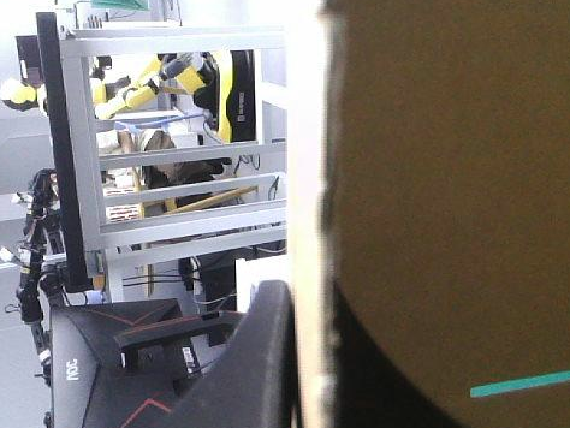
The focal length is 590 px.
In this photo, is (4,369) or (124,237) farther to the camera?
(4,369)

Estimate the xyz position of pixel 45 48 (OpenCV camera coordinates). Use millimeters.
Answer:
(-522, -361, 1286)

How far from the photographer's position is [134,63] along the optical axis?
2.562 meters

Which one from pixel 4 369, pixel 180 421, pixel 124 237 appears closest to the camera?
pixel 180 421

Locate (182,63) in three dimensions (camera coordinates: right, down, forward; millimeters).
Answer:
(-432, -635, 2464)

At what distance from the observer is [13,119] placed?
12.804 feet

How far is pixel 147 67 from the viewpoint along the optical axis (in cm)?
252.4

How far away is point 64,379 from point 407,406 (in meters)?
2.214

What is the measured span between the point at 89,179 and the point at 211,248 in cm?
48.1

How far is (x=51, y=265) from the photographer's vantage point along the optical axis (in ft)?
6.009

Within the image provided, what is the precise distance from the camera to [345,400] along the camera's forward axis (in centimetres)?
7.6

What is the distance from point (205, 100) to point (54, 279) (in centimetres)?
112.1

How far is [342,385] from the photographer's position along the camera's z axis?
80mm

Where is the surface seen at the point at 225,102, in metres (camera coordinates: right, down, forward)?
(-0.259, -0.485, 2.559)

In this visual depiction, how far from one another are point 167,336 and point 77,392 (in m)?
0.529

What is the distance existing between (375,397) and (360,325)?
0.063 feet

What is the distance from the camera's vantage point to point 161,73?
2443 millimetres

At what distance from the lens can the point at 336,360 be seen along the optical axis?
0.284 ft

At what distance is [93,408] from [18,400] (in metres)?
1.465

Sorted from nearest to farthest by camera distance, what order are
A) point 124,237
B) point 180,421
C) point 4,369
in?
point 180,421
point 124,237
point 4,369

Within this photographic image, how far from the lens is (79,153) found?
4.654ft

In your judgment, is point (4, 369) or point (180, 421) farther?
point (4, 369)
